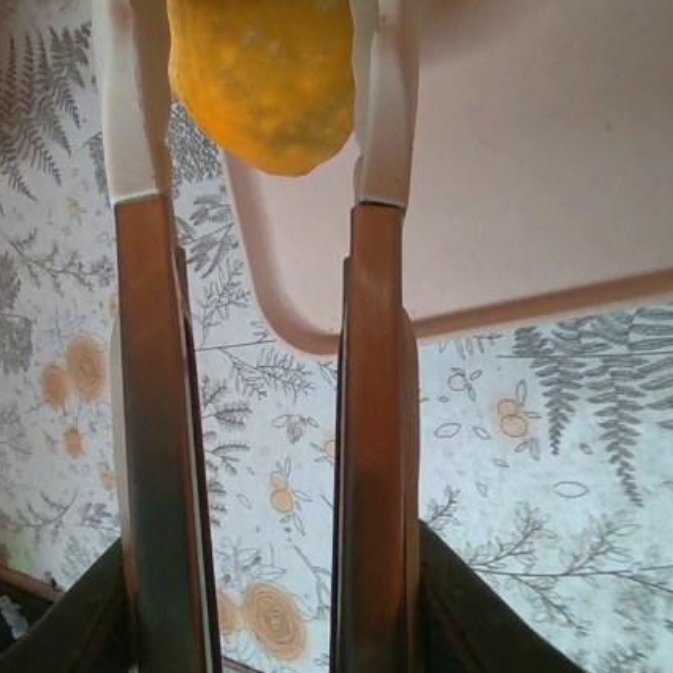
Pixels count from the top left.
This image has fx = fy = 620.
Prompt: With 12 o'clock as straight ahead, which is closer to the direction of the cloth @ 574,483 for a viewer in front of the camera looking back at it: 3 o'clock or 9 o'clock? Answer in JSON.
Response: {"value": "9 o'clock"}

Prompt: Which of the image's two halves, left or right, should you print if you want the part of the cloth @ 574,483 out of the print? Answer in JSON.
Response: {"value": "left"}

